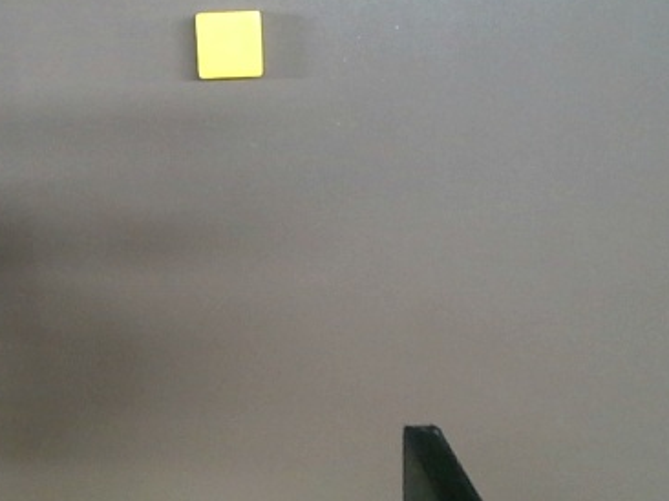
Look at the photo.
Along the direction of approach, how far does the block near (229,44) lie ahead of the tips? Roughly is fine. Around 0.41 m
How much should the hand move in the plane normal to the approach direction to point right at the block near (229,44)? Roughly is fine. 0.00 m right, then 0.12 m up
